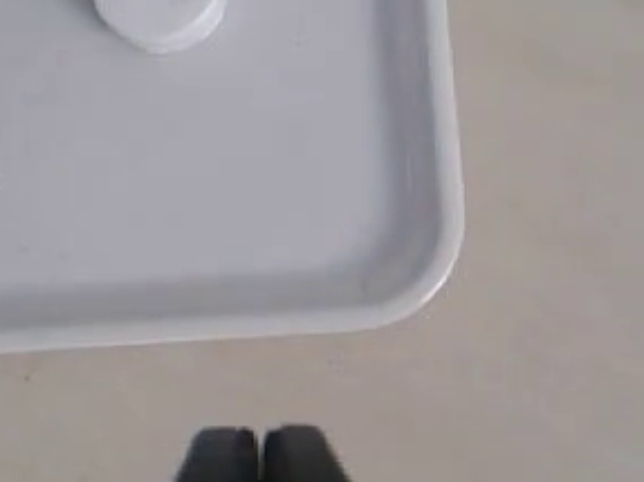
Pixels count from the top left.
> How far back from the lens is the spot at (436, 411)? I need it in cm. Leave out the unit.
31.6
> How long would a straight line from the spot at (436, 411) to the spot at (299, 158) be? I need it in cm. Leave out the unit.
8.2
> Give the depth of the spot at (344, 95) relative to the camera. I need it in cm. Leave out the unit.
32.5
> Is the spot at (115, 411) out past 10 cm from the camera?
yes
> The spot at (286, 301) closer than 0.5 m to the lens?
yes
